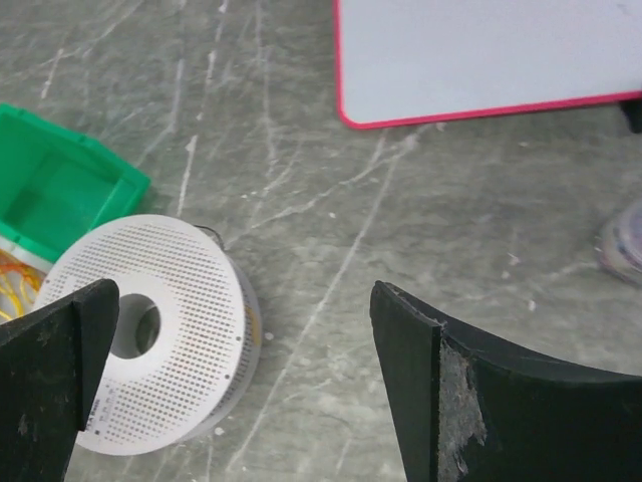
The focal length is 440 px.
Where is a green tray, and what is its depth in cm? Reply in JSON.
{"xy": [37, 181], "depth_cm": 52.1}
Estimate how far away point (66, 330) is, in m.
0.110
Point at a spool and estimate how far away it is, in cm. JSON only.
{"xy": [185, 350], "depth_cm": 35.0}
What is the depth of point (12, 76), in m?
0.588
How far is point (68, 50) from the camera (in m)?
0.581
